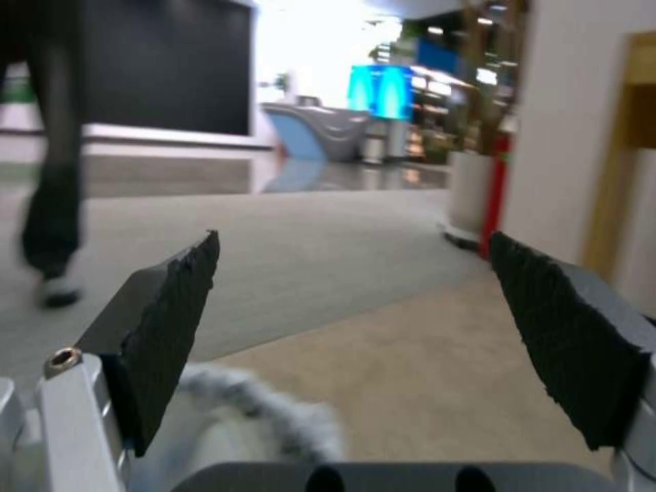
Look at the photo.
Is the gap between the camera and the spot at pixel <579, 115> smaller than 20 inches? no
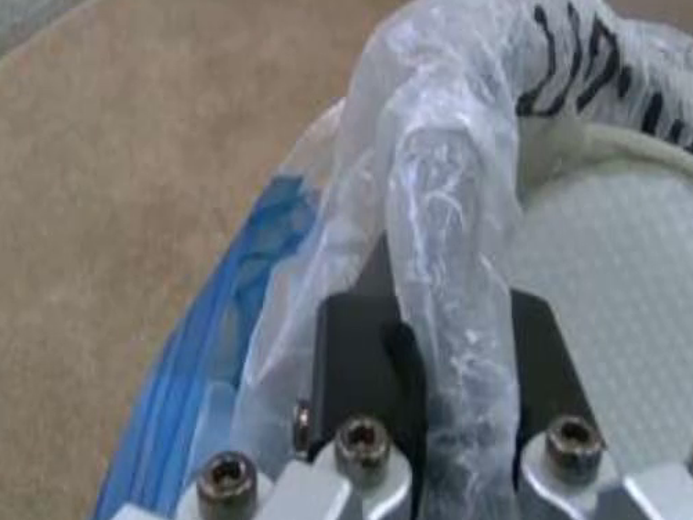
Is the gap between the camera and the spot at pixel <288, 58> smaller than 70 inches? yes
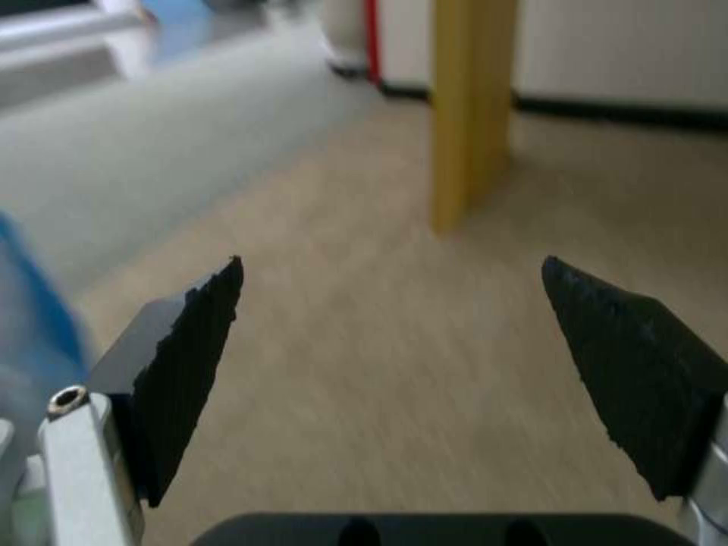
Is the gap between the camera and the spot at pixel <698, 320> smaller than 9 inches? no
